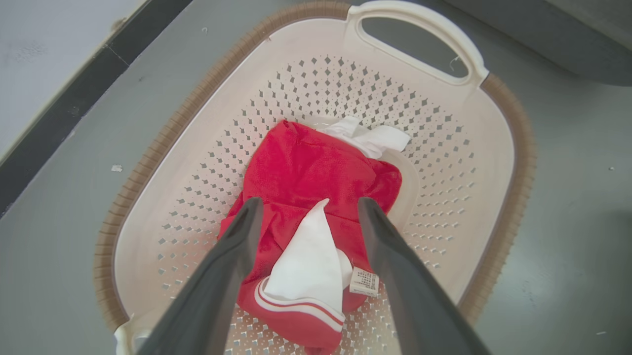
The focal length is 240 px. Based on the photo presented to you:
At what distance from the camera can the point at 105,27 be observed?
0.35 meters

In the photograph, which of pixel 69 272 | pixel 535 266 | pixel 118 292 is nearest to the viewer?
pixel 118 292

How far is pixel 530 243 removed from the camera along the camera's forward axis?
248 millimetres

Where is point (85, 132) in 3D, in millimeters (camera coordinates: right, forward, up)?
(-412, 402, 100)

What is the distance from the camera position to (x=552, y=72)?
282 mm

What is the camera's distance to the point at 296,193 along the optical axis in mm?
258

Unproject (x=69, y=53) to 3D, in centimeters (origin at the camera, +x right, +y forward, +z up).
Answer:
(-37.5, 33.2, 20.5)

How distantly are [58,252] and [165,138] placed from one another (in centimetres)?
36.3

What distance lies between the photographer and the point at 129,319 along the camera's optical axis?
19.7 centimetres

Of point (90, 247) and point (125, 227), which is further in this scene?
point (90, 247)

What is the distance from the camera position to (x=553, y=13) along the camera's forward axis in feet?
0.71

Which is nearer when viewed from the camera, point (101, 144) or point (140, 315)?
point (140, 315)

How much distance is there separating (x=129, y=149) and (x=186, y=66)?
160 millimetres

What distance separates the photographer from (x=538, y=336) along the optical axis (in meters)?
0.23

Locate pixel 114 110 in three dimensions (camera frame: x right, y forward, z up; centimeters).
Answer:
(-34.4, 39.0, 13.4)

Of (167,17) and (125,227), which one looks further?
(167,17)

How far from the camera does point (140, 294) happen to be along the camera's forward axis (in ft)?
0.71

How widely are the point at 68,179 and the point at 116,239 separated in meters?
0.32

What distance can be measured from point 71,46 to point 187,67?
0.583ft

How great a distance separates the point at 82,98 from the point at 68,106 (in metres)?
0.02

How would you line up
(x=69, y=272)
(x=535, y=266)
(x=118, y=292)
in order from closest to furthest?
(x=118, y=292), (x=535, y=266), (x=69, y=272)

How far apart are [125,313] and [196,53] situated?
352 mm

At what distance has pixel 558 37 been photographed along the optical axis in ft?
0.75
